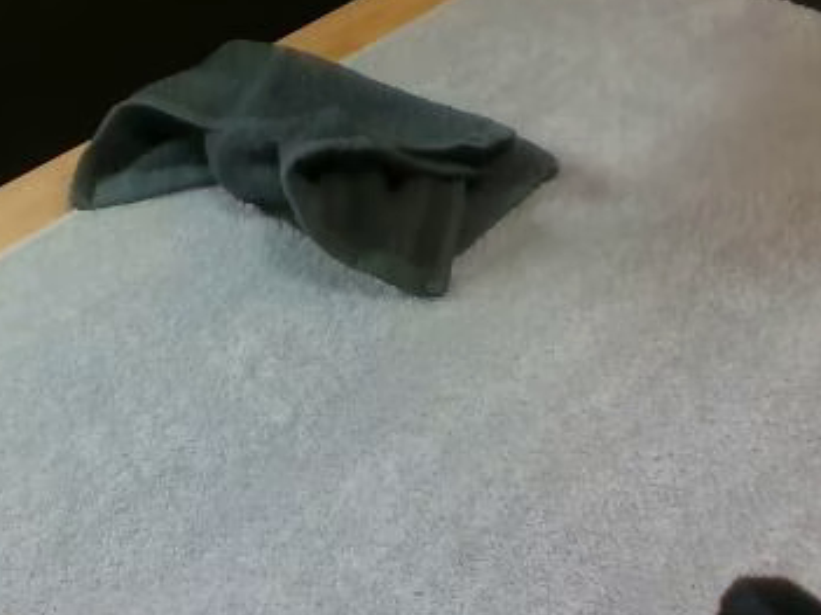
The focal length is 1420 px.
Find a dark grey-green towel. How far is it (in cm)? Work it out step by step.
Position in the image: (391, 176)
Edges: (113, 110), (505, 210)
Apparent size = √((505 - 113)² + (210 - 110)²) = 405 px
Actual size ≈ 20.6 cm
Distance = focal length · actual size / apparent size = 1420 · 20.6 / 405 = 72.2 cm
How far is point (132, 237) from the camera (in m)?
0.705
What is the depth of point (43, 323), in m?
0.666
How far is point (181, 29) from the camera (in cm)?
123.6
